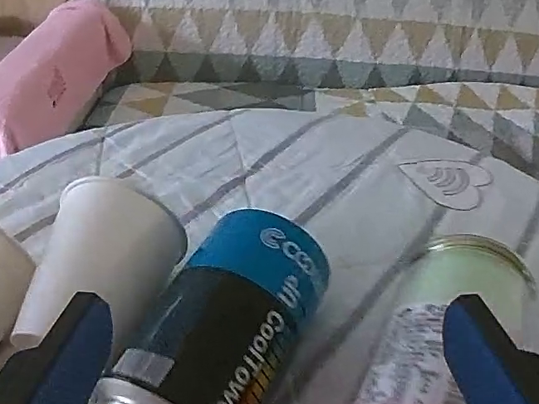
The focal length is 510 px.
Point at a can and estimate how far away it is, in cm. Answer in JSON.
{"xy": [184, 391], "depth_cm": 16.2}
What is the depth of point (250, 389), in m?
0.176
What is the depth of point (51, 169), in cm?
35.3
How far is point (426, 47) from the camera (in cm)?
121.9
